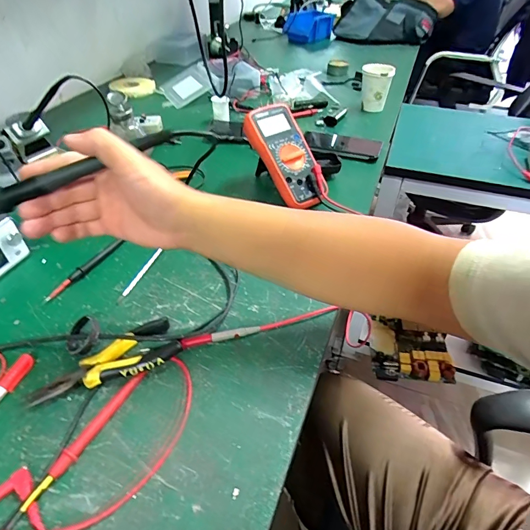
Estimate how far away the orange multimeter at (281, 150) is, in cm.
62.5
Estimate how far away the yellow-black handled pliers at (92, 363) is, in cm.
40.0
